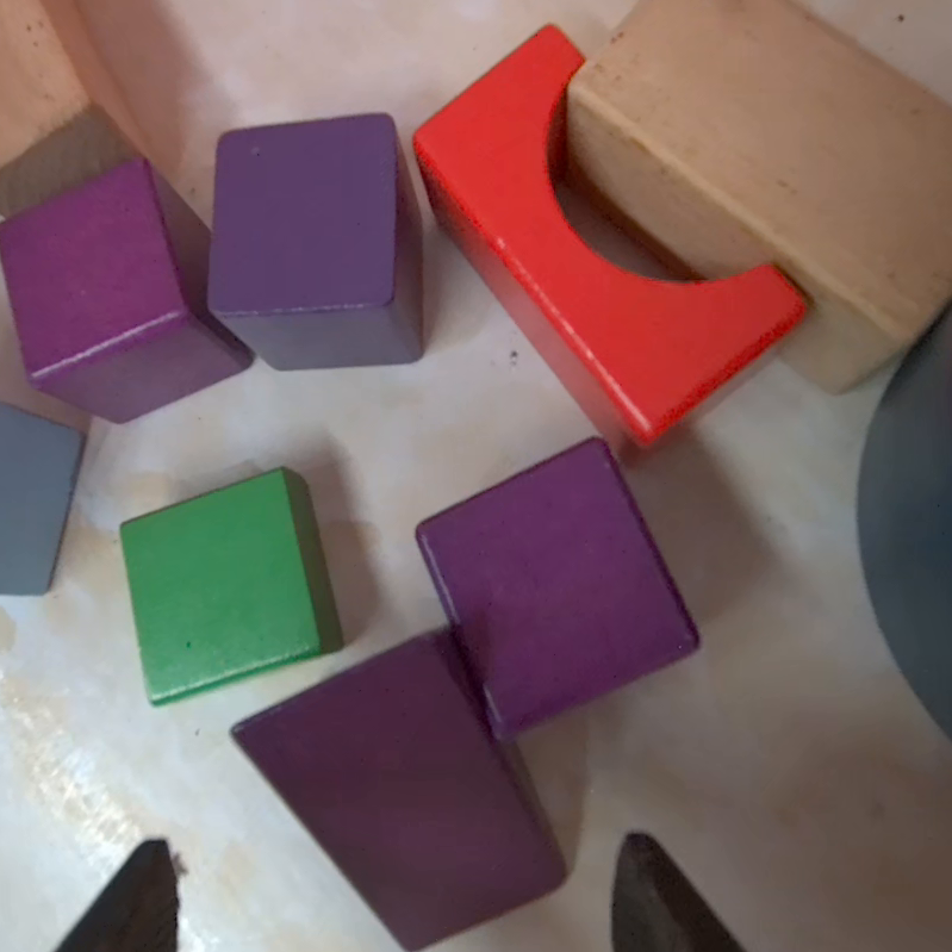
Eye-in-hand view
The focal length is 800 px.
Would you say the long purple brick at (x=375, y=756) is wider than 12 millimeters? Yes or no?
Yes
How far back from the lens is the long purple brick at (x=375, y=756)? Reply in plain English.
Along the camera's viewing axis, the long purple brick at (x=375, y=756) is 4.2 inches out.
